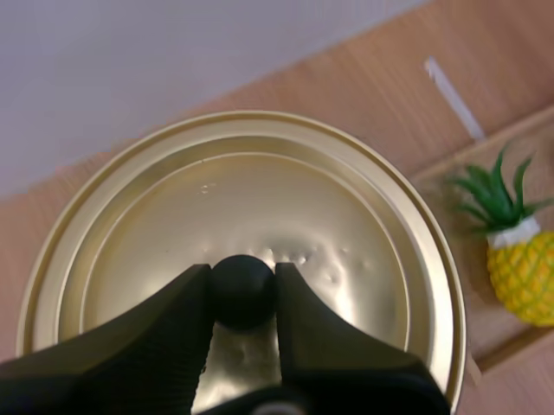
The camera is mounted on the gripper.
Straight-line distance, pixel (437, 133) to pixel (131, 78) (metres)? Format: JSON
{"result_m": 0.285}
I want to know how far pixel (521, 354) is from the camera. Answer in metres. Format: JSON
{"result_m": 0.250}
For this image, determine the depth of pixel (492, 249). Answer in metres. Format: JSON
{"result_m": 0.249}
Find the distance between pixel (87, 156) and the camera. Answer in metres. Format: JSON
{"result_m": 0.293}
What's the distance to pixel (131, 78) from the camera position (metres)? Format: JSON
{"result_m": 0.304}
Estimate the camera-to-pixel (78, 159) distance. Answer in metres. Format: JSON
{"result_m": 0.292}
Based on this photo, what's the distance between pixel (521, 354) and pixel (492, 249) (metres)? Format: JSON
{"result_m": 0.083}
